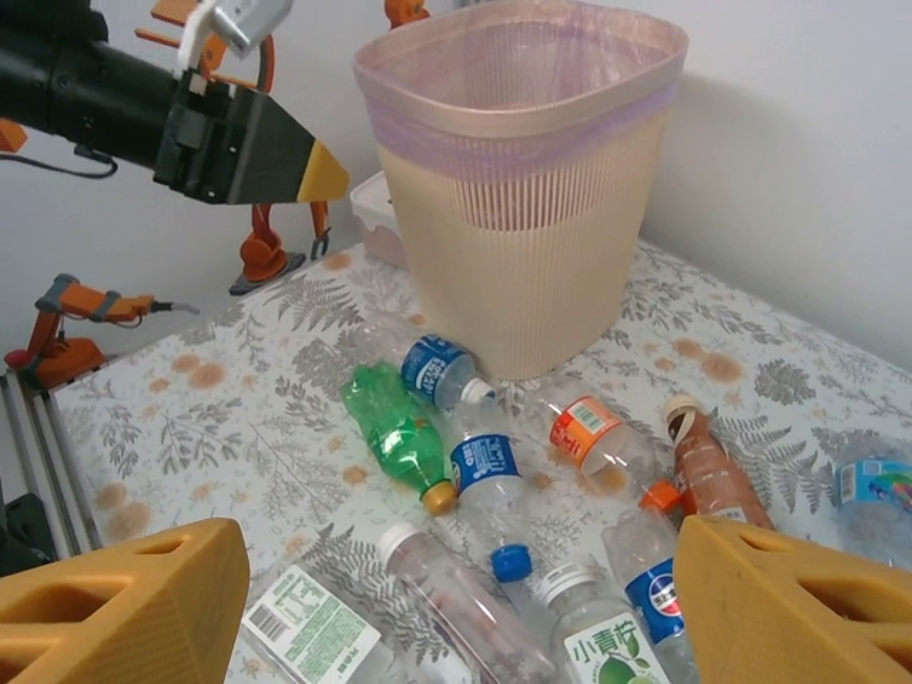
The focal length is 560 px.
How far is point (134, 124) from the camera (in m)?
0.286
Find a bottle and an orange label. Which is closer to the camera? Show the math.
Bottle: at (714, 485), depth ≈ 43.3 cm
Orange label: at (584, 421), depth ≈ 48.5 cm
Depths: 43.3 < 48.5
Closer: bottle
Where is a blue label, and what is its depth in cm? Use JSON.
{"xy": [650, 592], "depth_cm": 38.8}
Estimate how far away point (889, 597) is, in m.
0.068
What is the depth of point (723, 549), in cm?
7.8
